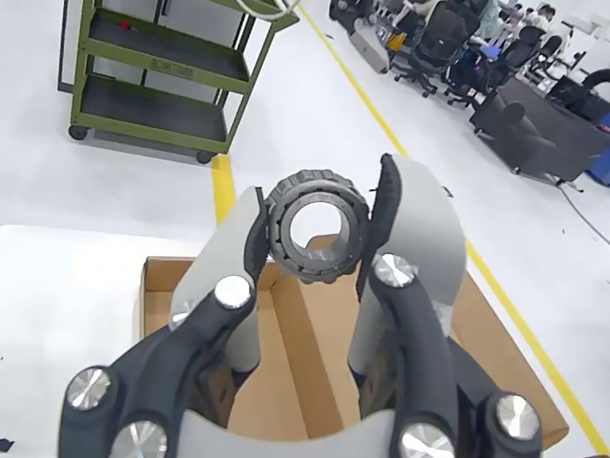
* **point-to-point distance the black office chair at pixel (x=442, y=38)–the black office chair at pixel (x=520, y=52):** 72.8 cm.
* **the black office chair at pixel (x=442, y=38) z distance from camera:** 349.1 cm.
